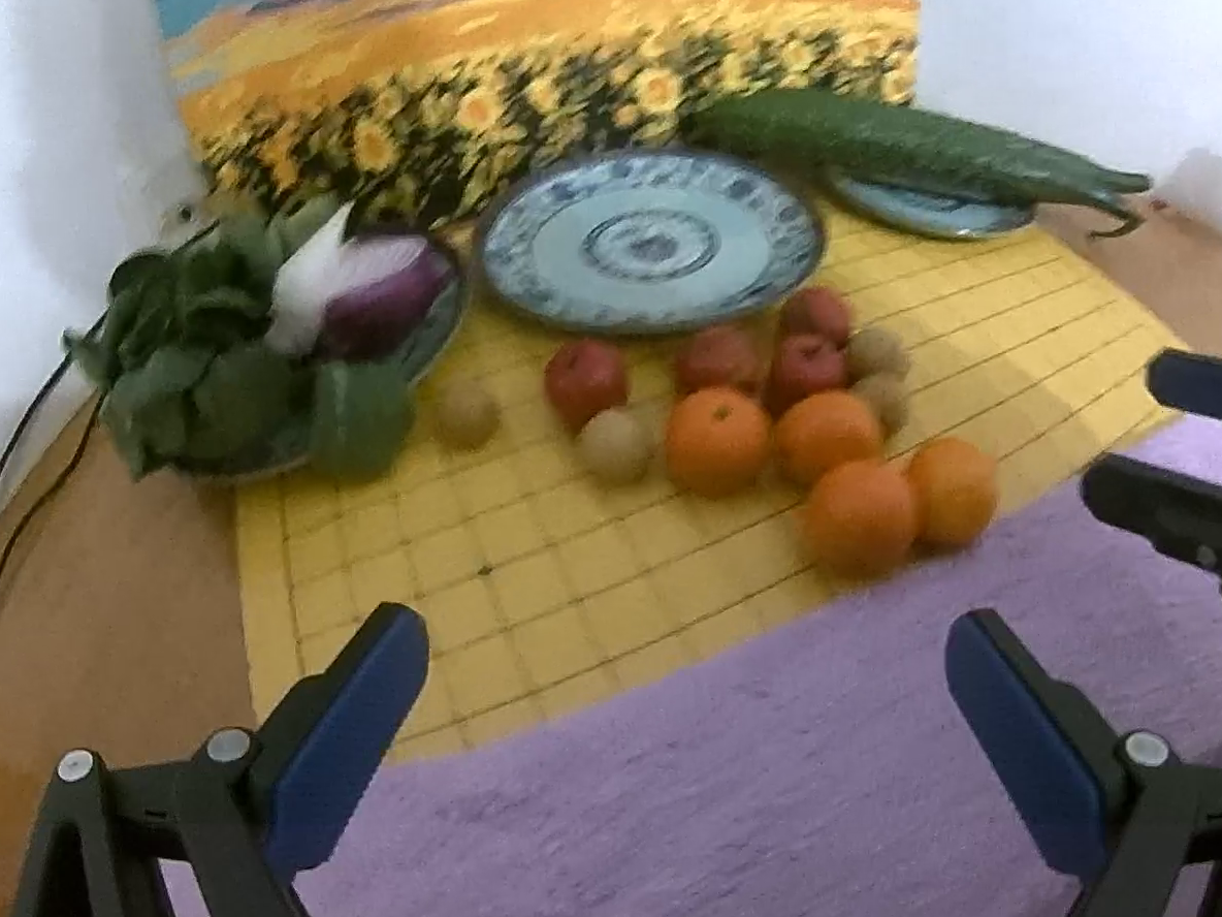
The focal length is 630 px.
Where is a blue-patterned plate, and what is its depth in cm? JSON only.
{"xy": [637, 240], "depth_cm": 31.7}
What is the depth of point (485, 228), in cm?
30.3
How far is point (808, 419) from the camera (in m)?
0.202
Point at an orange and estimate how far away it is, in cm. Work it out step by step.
Position in the image: (717, 440)
Edge pixels: (717, 387), (717, 497)
Apparent span = 497 - 387 = 110 px
Actual span ≈ 3.6 cm
Distance = focal length * actual span / apparent span = 630 * 3.6 / 110 = 20.6 cm
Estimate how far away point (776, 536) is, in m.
0.205
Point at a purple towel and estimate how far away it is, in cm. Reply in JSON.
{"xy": [769, 855], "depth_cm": 13.1}
